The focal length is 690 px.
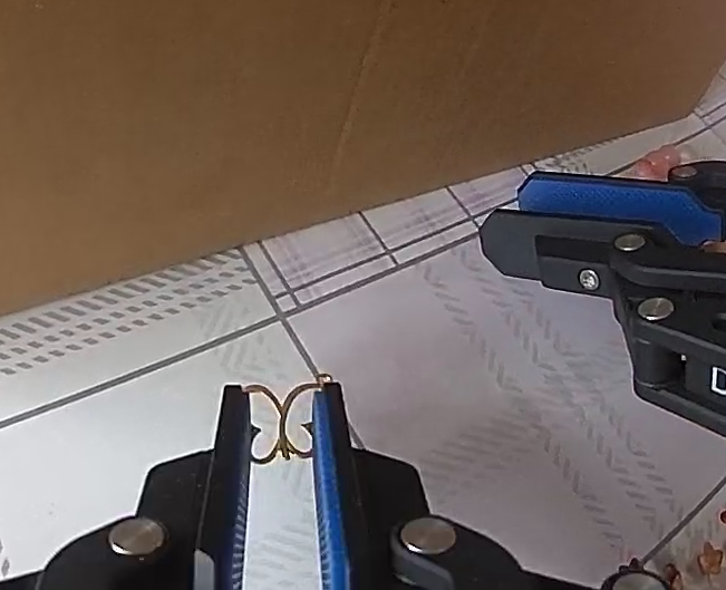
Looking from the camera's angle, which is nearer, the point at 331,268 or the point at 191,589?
the point at 191,589

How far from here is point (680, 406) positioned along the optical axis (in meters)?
0.116

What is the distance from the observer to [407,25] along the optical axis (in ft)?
0.420

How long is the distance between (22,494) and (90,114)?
0.079 metres

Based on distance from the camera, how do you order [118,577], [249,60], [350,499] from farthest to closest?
[249,60]
[350,499]
[118,577]

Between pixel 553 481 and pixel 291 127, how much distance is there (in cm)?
10.2

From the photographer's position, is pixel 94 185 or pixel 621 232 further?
pixel 621 232

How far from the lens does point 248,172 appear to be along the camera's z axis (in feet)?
0.475

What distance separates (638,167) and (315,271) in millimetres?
122

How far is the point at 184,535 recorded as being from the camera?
0.271 feet

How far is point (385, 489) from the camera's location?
9.7cm

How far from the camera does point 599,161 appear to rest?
0.733 ft

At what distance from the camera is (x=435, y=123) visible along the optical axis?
0.165 meters

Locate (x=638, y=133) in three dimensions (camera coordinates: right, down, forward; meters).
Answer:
(0.105, -0.058, 0.238)

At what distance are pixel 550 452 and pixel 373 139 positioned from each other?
0.086 meters

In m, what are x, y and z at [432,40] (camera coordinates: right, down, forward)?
(0.015, -0.053, 0.136)

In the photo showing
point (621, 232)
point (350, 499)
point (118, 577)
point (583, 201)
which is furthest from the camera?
point (583, 201)

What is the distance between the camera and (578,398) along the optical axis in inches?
6.70

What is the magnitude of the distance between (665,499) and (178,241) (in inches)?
5.42

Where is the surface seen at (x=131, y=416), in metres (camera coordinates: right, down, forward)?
(-0.050, 0.027, 0.141)

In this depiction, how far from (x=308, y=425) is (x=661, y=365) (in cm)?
7.6

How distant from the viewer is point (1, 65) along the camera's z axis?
0.294 ft

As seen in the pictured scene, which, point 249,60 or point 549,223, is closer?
point 249,60
